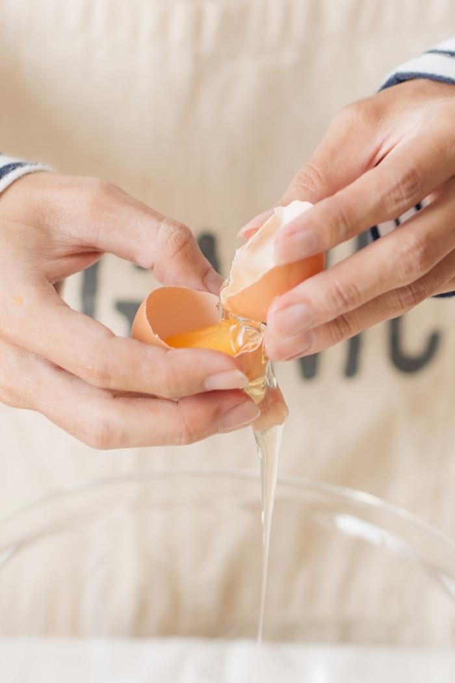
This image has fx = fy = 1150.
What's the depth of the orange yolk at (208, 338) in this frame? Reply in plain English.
The orange yolk at (208, 338) sits 41.7 cm from the camera.
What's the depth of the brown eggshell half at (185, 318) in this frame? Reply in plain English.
The brown eggshell half at (185, 318) sits 43.6 cm from the camera.
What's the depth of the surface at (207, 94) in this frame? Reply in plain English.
The surface at (207, 94) sits 56.4 cm from the camera.
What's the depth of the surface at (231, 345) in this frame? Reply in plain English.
The surface at (231, 345) sits 40.8 cm from the camera.
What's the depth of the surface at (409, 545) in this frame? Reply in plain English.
The surface at (409, 545) sits 55.6 cm from the camera.
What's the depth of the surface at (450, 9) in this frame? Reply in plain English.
The surface at (450, 9) sits 55.8 cm from the camera.
